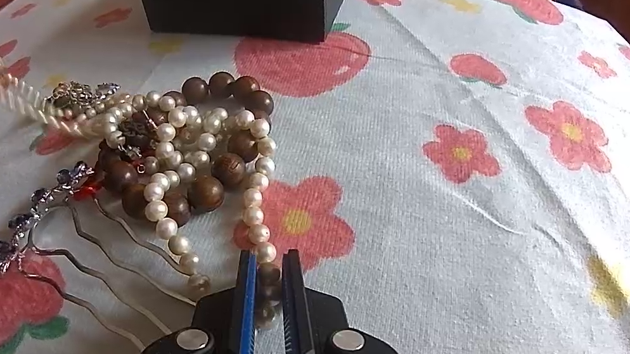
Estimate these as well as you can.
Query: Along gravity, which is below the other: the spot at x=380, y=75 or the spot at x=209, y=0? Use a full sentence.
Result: Of the spot at x=380, y=75 and the spot at x=209, y=0, the spot at x=380, y=75 is lower.
